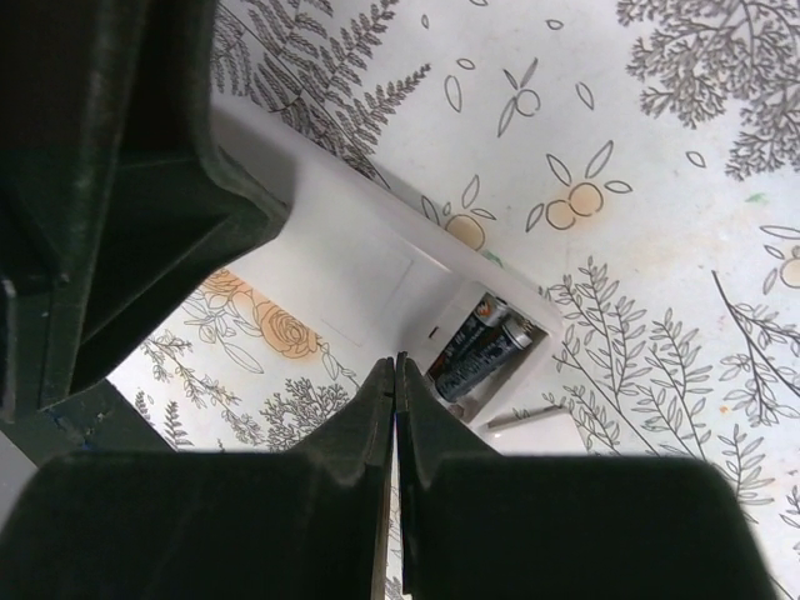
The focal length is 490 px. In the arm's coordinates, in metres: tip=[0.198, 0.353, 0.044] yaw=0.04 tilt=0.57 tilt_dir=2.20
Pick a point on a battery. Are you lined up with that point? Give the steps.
Battery: pixel (501, 343)
Spot straight below the gripper: (407, 351)
Error right in the image: about 0.029 m
Error up in the image: about 0.007 m
Image right, in the arm's axes = (cos(yaw), sin(yaw)) = (cos(0.04), sin(0.04)) = (0.999, 0.040)
Image up, in the arm's axes = (-sin(yaw), cos(yaw)) = (-0.040, 0.999)
Move = error right * image right + error up * image up = 0.029 * (0.999, 0.040) + 0.007 * (-0.040, 0.999) = (0.029, 0.008) m
Target = tip + move = (0.198, 0.353) + (0.029, 0.008) = (0.227, 0.361) m
Length of the move = sqrt(0.029^2 + 0.008^2) = 0.030 m
Lined up (within 0.02 m)? 0.030 >= 0.02, so no
